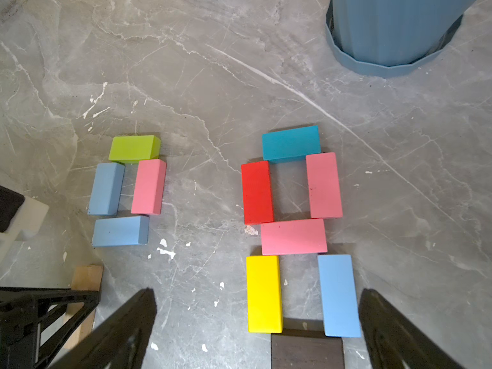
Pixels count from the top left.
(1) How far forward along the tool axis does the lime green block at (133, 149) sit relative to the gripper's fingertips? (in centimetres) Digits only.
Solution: 19.0
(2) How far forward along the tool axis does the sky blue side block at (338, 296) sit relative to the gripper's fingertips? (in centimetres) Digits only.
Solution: 6.1
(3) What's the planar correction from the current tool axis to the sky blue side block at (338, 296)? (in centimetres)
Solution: 7.2 right / 7.8 down
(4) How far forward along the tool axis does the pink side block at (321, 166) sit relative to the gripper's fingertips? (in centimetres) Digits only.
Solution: 13.4
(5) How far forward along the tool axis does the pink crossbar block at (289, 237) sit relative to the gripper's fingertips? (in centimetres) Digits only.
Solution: 9.7
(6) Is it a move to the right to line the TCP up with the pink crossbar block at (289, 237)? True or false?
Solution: true
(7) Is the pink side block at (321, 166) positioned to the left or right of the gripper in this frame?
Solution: right
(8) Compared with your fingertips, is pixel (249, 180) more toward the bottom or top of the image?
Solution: top
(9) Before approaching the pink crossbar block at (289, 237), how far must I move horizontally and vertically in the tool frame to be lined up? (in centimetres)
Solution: 3.4 right / 5.0 down
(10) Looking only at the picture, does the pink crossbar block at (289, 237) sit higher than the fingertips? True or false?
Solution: true
